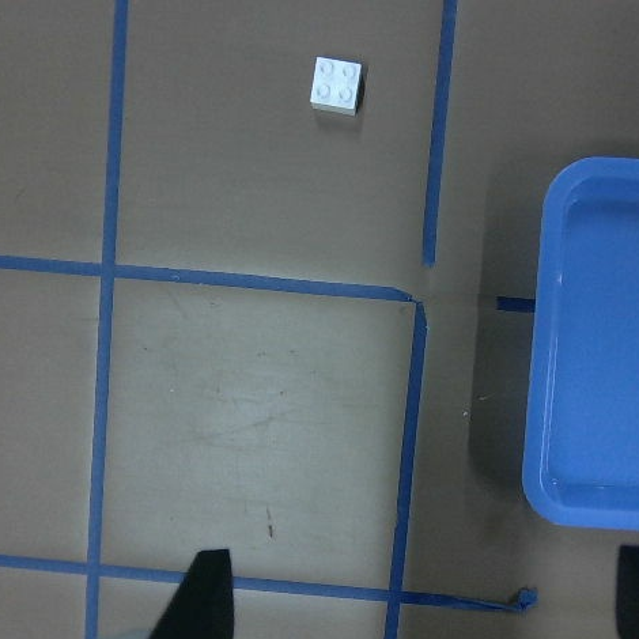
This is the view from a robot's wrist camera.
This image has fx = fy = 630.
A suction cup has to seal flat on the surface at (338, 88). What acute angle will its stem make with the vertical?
~10 deg

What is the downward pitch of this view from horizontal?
~82 deg

